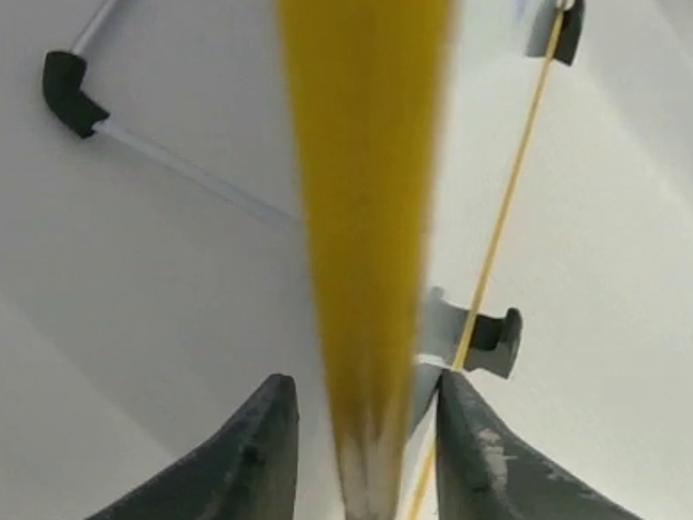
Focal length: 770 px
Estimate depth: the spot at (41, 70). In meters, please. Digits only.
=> 0.22
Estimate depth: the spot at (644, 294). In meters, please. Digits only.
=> 0.35
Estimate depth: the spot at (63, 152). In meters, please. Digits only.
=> 0.22
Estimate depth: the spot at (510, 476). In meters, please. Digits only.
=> 0.09
